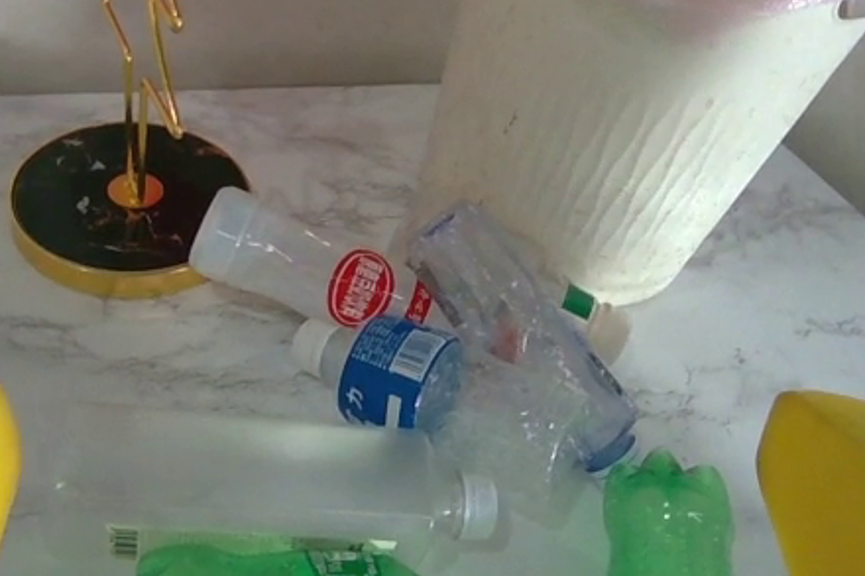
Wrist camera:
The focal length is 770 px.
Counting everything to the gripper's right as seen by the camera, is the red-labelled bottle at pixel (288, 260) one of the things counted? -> no
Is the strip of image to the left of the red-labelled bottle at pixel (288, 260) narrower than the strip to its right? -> yes
